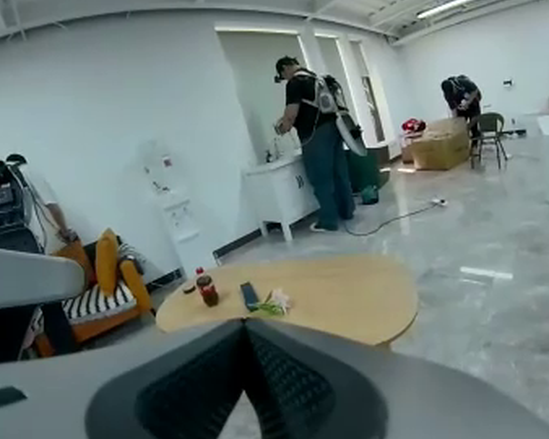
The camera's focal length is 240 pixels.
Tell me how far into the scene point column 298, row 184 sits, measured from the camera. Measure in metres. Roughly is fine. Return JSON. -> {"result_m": 2.54}
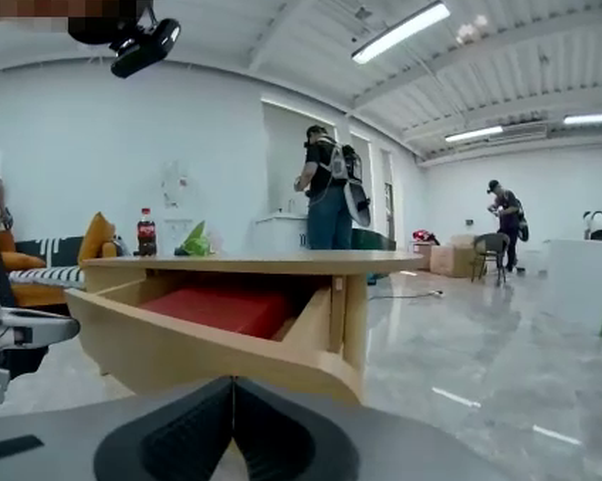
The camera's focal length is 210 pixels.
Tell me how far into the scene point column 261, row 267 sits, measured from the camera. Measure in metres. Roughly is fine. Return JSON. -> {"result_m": 0.25}
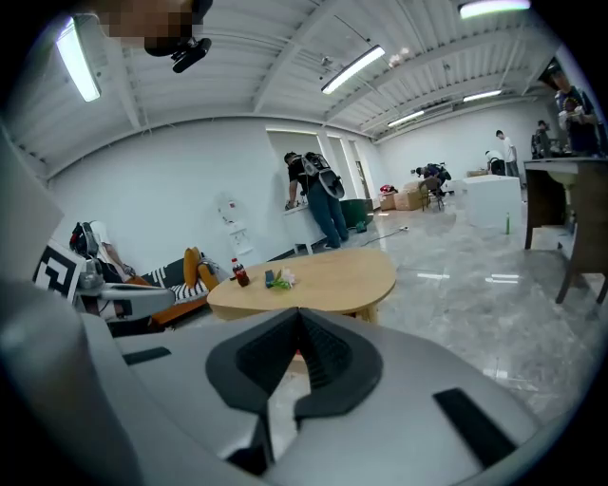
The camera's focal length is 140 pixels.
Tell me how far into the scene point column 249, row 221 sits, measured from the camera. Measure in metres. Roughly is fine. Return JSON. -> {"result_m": 2.22}
